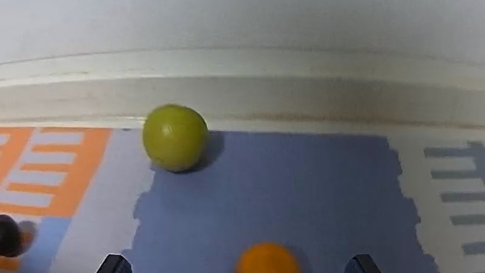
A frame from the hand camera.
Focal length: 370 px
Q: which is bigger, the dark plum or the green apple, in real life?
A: the green apple
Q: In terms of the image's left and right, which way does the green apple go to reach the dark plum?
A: left
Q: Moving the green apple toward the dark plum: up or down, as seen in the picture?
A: down
